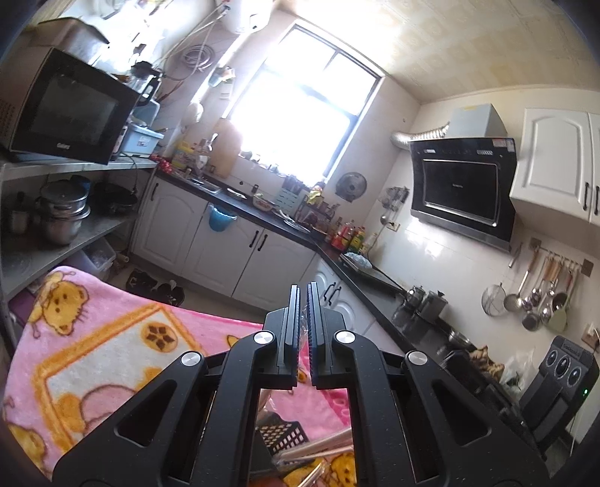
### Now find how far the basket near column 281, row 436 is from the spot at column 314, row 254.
~141 cm

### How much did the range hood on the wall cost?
I can't tell the range hood's price from a photo.

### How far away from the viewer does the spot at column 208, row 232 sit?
~143 cm

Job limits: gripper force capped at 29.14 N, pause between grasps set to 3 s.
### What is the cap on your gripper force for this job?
The gripper force is capped at 29.14 N.

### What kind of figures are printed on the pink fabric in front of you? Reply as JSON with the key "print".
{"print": "cartoon animals"}

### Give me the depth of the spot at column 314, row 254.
~166 cm

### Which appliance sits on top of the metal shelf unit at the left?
A microwave oven

